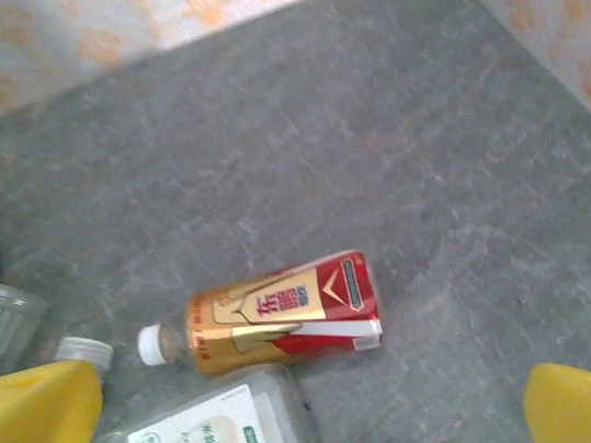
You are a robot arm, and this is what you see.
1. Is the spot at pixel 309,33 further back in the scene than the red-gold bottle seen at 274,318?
yes
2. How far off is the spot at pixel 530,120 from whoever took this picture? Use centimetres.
41.5 centimetres
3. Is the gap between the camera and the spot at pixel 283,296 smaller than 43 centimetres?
yes
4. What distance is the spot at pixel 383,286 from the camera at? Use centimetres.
36.0 centimetres
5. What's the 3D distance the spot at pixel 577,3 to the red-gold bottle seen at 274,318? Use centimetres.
46.0 centimetres
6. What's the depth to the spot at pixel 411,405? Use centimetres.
31.3 centimetres
